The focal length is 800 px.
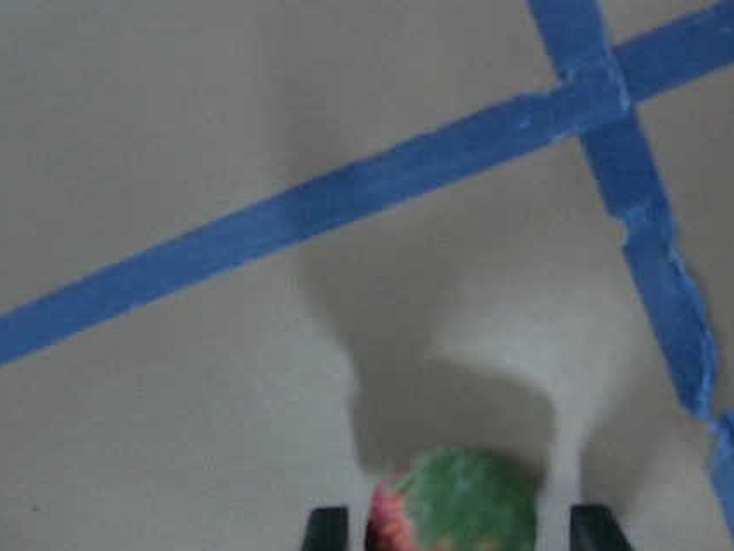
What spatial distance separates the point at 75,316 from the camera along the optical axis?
16.7cm

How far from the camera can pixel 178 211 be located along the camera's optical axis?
153mm

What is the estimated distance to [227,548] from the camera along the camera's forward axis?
180 millimetres

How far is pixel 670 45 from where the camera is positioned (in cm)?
12.3

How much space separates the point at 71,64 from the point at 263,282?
0.053 meters

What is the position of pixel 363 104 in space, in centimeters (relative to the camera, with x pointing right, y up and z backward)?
(-0.1, 2.9, -13.7)

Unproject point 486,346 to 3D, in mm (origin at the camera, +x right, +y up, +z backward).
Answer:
(22, -13, -148)

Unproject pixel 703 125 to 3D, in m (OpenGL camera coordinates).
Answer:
(0.054, 0.024, -0.126)

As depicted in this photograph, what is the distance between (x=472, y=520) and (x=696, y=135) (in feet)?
0.240

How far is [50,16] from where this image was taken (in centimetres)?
14.5

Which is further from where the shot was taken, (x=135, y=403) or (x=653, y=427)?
(x=135, y=403)

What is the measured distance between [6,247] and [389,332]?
0.263 ft

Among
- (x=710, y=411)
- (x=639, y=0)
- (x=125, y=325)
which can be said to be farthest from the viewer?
(x=125, y=325)

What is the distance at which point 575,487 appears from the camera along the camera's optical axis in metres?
0.154

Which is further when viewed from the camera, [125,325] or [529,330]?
[125,325]

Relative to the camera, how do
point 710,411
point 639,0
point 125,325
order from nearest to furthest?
point 639,0 < point 710,411 < point 125,325

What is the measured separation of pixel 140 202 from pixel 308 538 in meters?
0.070

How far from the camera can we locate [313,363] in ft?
0.518

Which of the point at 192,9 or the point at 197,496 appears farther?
the point at 197,496

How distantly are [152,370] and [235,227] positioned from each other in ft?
0.126

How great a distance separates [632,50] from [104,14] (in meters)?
0.090

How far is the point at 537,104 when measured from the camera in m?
0.130

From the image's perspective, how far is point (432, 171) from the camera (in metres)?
0.139
